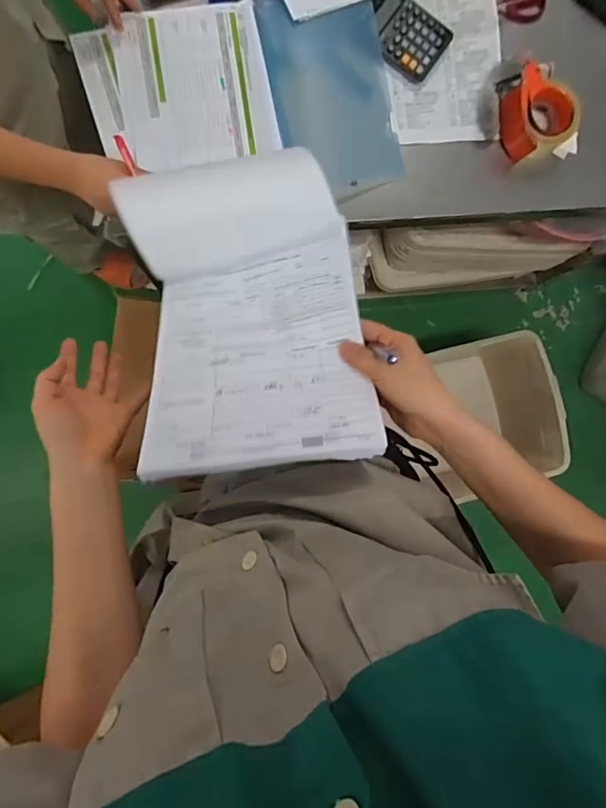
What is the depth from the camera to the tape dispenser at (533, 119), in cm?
80.4
